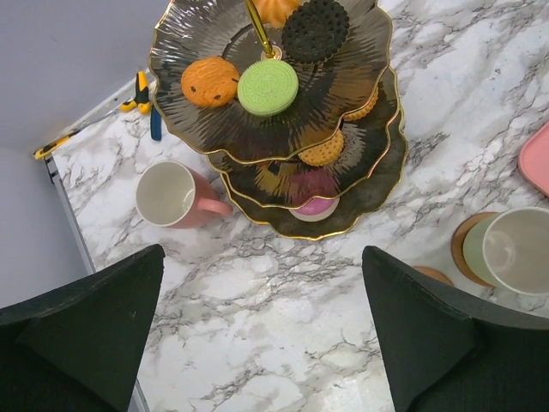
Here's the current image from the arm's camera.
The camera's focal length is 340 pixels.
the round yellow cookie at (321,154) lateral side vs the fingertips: right
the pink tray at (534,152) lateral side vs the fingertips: right
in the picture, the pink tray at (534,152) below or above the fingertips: above
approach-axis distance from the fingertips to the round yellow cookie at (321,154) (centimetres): 17
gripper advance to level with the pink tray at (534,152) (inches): 9
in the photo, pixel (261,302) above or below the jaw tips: below
